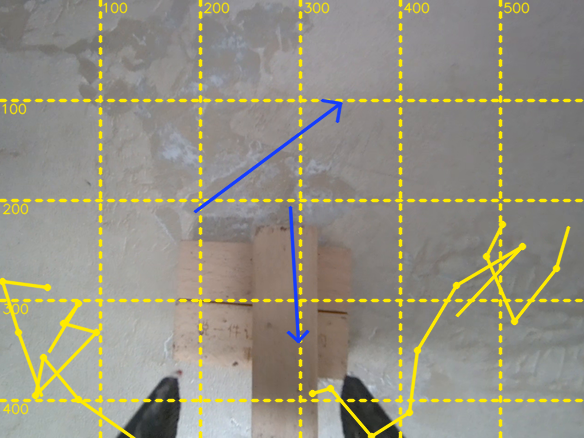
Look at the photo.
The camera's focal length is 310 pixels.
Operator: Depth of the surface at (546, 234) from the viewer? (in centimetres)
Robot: 14.4
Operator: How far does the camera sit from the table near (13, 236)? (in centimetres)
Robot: 15.7
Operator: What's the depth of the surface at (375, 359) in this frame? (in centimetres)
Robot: 14.3
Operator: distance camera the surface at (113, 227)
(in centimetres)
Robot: 15.5
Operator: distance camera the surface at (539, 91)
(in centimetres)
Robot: 14.9
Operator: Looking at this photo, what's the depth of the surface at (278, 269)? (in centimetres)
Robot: 12.0
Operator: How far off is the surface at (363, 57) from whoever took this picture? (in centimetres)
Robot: 15.5
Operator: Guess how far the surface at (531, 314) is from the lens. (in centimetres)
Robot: 14.1
